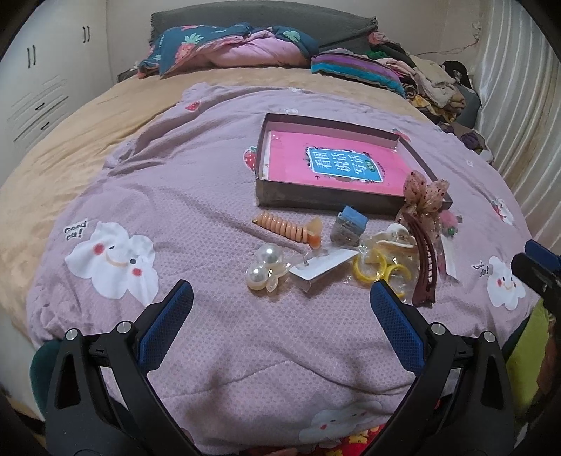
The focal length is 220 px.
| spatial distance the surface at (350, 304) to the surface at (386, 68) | 145.5 centimeters. |
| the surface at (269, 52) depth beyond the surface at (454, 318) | 81.0 centimeters. |
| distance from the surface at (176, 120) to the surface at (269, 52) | 101.5 centimeters. |
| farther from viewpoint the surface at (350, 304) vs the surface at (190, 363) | The surface at (350, 304). |
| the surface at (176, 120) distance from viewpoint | 38.3 centimeters. |
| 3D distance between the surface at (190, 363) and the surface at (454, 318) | 28.8 centimeters. |
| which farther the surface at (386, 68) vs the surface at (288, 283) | The surface at (386, 68). |
